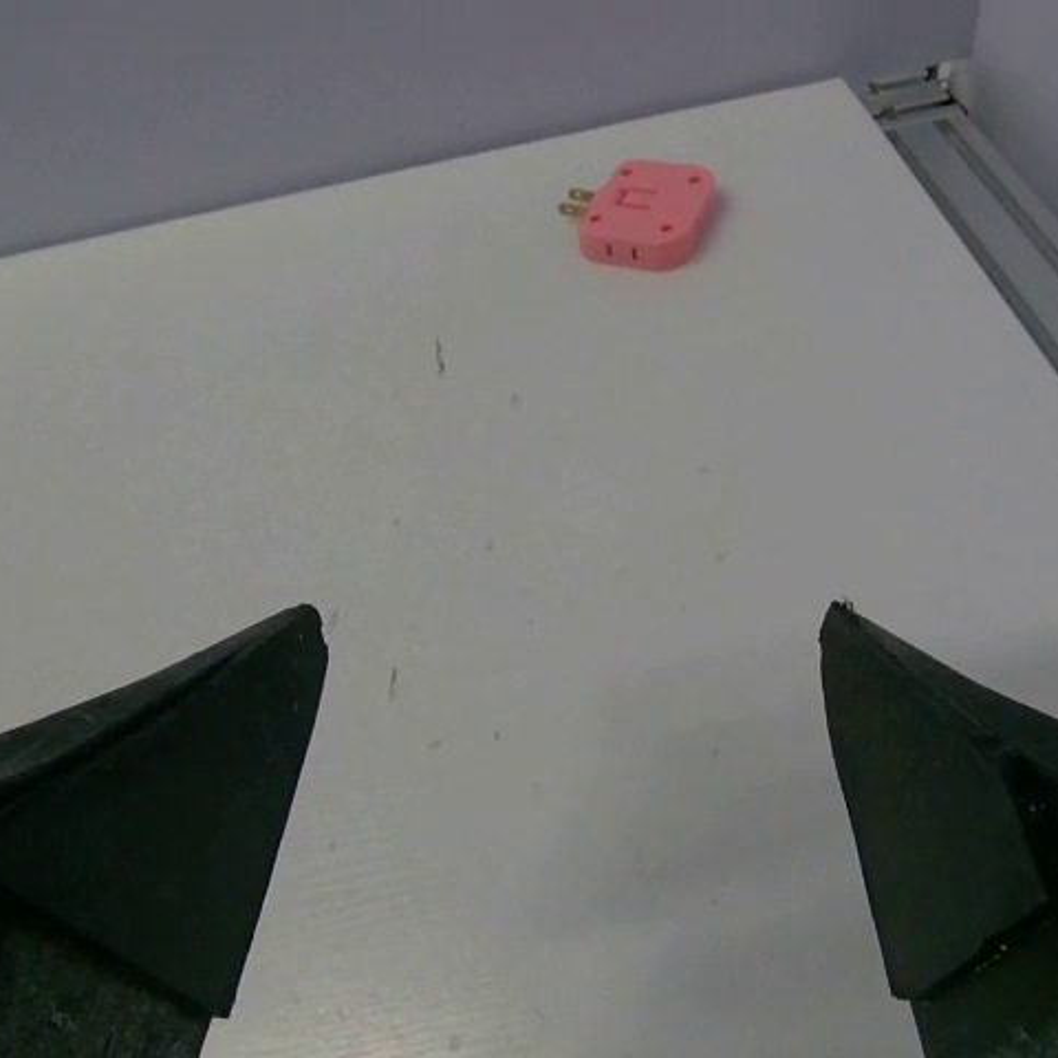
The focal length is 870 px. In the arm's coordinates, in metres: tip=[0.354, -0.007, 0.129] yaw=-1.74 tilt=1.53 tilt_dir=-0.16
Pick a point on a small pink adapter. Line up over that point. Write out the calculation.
Small pink adapter: pixel (651, 210)
Spot straight below the gripper: (645, 853)
Offset right in the picture ~ 0.012 m
Offset up in the picture ~ 0.293 m
Picture right, in the arm's axes = (cos(yaw), sin(yaw)) = (cos(-1.74), sin(-1.74)) = (-0.168, -0.986)
Picture up, in the arm's axes = (-sin(yaw), cos(yaw)) = (0.986, -0.168)
Move = offset right * picture right + offset up * picture up = 0.012 * (-0.168, -0.986) + 0.293 * (0.986, -0.168) = (0.287, -0.061) m
New position = tip + move = (0.354, -0.007) + (0.287, -0.061) = (0.641, -0.068) m
Distance to move = sqrt(0.287**2 + (-0.061)**2) = 0.293 m
Lined up before the move (within 0.02 m)? 0.293 >= 0.02, so no
